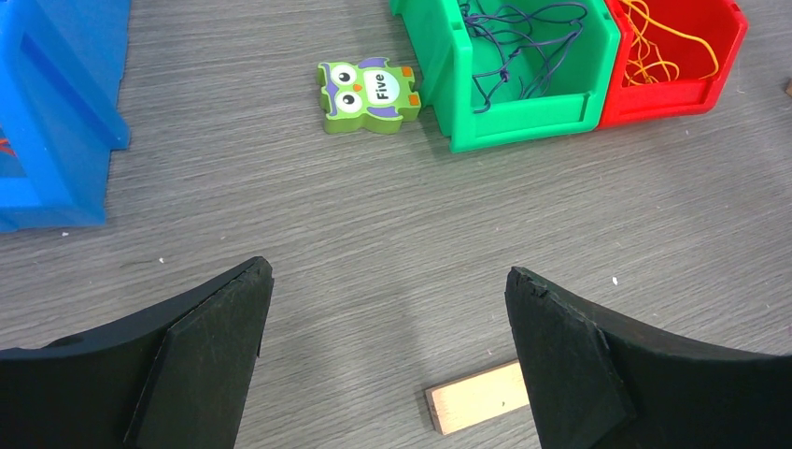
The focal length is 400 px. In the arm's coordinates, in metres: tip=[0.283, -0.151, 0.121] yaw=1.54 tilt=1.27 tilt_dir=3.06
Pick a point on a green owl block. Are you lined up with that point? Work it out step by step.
Green owl block: at (370, 98)
Going straight down, the gripper lands at: (357, 321)
Offset right in the image ≈ 0.000 m
Offset up in the image ≈ 0.150 m
Image right, in the arm's axes = (cos(yaw), sin(yaw)) = (cos(1.54), sin(1.54)) = (0.031, 1.000)
Image up, in the arm's axes = (-sin(yaw), cos(yaw)) = (-1.000, 0.031)
Move = offset right × image right + offset up × image up = 0.000 × (0.031, 1.000) + 0.150 × (-1.000, 0.031) = (-0.150, 0.005) m
New position = tip + move = (0.283, -0.151) + (-0.150, 0.005) = (0.133, -0.146) m
Distance to move = √((-0.150)² + 0.005²) = 0.150 m
Lined up (within 0.02 m)? 0.150 ≥ 0.02, so no
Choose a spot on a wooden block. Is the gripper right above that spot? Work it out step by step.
Wooden block: at (485, 395)
Going straight down, the gripper lands at: (357, 321)
Offset right in the image ≈ 0.075 m
Offset up in the image ≈ -0.042 m
Image right, in the arm's axes = (cos(yaw), sin(yaw)) = (cos(1.54), sin(1.54)) = (0.031, 1.000)
Image up, in the arm's axes = (-sin(yaw), cos(yaw)) = (-1.000, 0.031)
Move = offset right × image right + offset up × image up = 0.075 × (0.031, 1.000) + (-0.042) × (-1.000, 0.031) = (0.044, 0.074) m
New position = tip + move = (0.283, -0.151) + (0.044, 0.074) = (0.327, -0.077) m
Distance to move = √(0.044² + 0.074²) = 0.086 m
Lined up (within 0.02 m)? 0.086 ≥ 0.02, so no
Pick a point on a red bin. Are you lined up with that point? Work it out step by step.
Red bin: at (711, 19)
Going straight down, the gripper lands at: (357, 321)
Offset right in the image ≈ 0.263 m
Offset up in the image ≈ 0.231 m
Image right, in the arm's axes = (cos(yaw), sin(yaw)) = (cos(1.54), sin(1.54)) = (0.031, 1.000)
Image up, in the arm's axes = (-sin(yaw), cos(yaw)) = (-1.000, 0.031)
Move = offset right × image right + offset up × image up = 0.263 × (0.031, 1.000) + 0.231 × (-1.000, 0.031) = (-0.223, 0.270) m
New position = tip + move = (0.283, -0.151) + (-0.223, 0.270) = (0.060, 0.119) m
Distance to move = √((-0.223)² + 0.270²) = 0.350 m
Lined up (within 0.02 m)? 0.350 ≥ 0.02, so no
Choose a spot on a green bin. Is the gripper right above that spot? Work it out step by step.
Green bin: at (455, 56)
Going straight down, the gripper lands at: (357, 321)
Offset right in the image ≈ 0.045 m
Offset up in the image ≈ 0.143 m
Image right, in the arm's axes = (cos(yaw), sin(yaw)) = (cos(1.54), sin(1.54)) = (0.031, 1.000)
Image up, in the arm's axes = (-sin(yaw), cos(yaw)) = (-1.000, 0.031)
Move = offset right × image right + offset up × image up = 0.045 × (0.031, 1.000) + 0.143 × (-1.000, 0.031) = (-0.142, 0.049) m
New position = tip + move = (0.283, -0.151) + (-0.142, 0.049) = (0.141, -0.102) m
Distance to move = √((-0.142)² + 0.049²) = 0.150 m
Lined up (within 0.02 m)? 0.150 ≥ 0.02, so no
